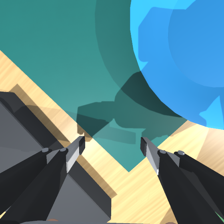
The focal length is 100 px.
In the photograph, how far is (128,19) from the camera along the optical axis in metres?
0.111

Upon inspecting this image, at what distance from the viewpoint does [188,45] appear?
10.9cm

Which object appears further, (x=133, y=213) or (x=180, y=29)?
(x=133, y=213)

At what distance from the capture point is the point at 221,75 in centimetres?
11.2

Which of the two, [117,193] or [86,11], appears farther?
[117,193]

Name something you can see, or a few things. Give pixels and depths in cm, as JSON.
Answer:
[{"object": "box", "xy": [31, 140], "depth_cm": 10.4}]

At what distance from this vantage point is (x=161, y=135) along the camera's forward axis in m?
0.126

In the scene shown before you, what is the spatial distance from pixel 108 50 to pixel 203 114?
0.418ft

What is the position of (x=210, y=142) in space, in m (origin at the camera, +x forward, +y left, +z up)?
(0.127, -0.131, -0.041)

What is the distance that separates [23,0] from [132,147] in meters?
0.218

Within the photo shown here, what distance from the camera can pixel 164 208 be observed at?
5.49 inches

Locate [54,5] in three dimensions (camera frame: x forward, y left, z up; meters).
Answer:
(0.111, 0.066, 0.122)

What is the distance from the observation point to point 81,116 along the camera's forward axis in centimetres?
12.5

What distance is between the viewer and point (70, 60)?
0.384 ft

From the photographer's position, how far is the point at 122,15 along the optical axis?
0.363 ft

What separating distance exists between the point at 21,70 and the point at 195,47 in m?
0.208

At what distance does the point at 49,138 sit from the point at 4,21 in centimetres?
14.9

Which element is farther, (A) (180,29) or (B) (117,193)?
(B) (117,193)
